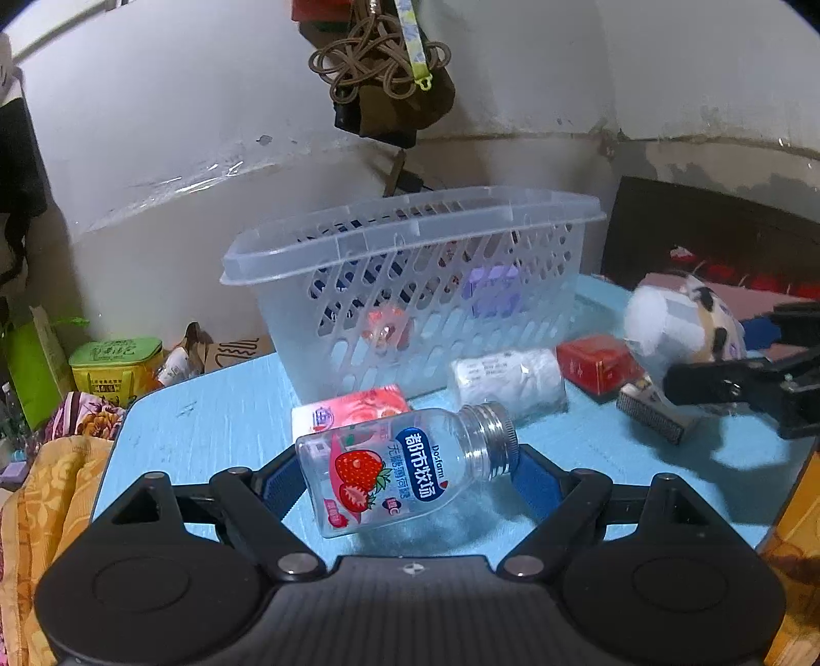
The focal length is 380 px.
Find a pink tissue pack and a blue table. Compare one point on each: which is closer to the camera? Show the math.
Pink tissue pack: pixel (354, 410), depth ≈ 22.7 cm
Blue table: pixel (205, 425), depth ≈ 27.8 cm
Comparison: 22.7 < 27.8
Answer: pink tissue pack
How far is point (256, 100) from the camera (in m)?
0.74
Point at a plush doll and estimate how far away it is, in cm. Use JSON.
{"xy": [677, 328], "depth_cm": 13.5}
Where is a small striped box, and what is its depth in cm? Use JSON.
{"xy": [651, 415], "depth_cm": 20.6}
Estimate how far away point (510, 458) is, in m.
0.13
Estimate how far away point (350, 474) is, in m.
0.12
